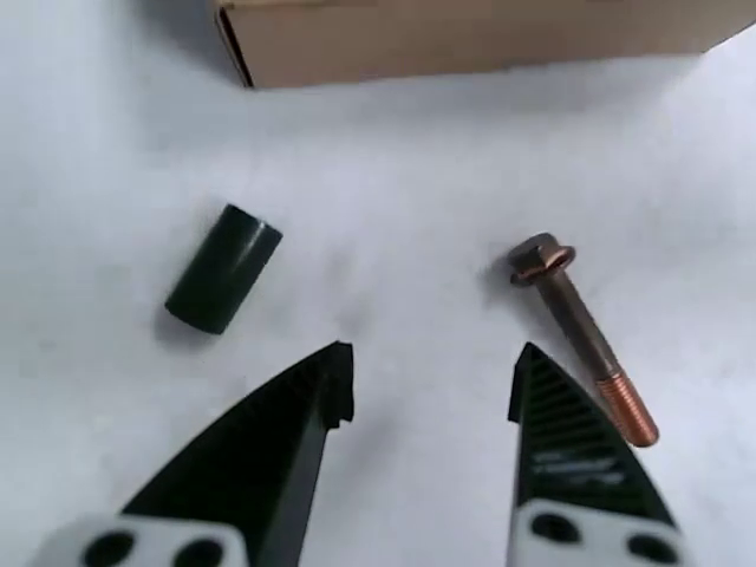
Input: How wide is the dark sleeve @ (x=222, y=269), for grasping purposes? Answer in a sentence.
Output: A gripper closing on the dark sleeve @ (x=222, y=269) needs an opening of about 1.9 cm.
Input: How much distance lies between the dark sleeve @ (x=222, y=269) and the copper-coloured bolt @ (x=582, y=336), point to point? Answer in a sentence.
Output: Measured in 3D, the distance from the dark sleeve @ (x=222, y=269) to the copper-coloured bolt @ (x=582, y=336) is 11.0 cm.
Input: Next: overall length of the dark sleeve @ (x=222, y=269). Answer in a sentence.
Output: The length of the dark sleeve @ (x=222, y=269) is about 3.5 cm.
